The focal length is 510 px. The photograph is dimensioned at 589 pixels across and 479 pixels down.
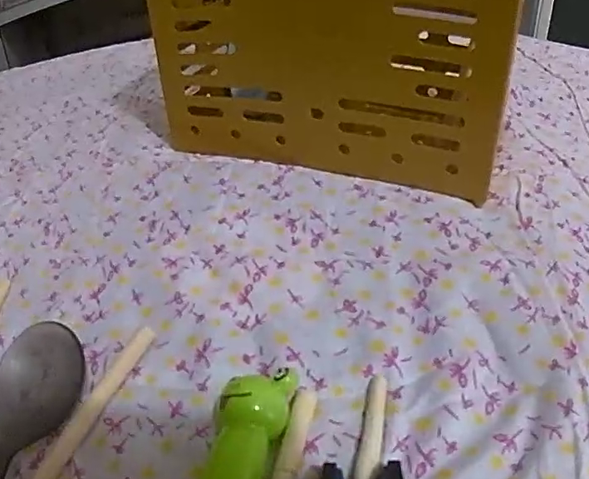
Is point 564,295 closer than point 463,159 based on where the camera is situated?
Yes

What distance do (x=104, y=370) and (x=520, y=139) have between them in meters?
0.213

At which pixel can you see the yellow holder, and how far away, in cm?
[332,41], 18.6 cm

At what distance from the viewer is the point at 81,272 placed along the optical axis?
18.5 centimetres

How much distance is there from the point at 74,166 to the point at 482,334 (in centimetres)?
21.0

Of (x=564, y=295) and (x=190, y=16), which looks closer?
(x=564, y=295)

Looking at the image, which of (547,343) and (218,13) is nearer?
(547,343)

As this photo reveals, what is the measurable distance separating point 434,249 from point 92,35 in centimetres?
94.2

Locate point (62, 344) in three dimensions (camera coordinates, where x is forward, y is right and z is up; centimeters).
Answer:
(14.3, -7.2, -2.9)

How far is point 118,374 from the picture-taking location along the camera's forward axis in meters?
0.145

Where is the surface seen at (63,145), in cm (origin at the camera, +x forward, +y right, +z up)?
(26.9, -13.1, 5.8)

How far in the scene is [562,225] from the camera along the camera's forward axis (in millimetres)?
184

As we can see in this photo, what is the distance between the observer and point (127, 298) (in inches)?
6.77

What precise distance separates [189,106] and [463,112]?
0.122 meters

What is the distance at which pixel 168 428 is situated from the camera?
132mm

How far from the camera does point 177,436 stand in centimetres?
12.9

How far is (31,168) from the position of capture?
0.834 ft

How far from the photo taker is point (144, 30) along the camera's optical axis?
3.026 ft
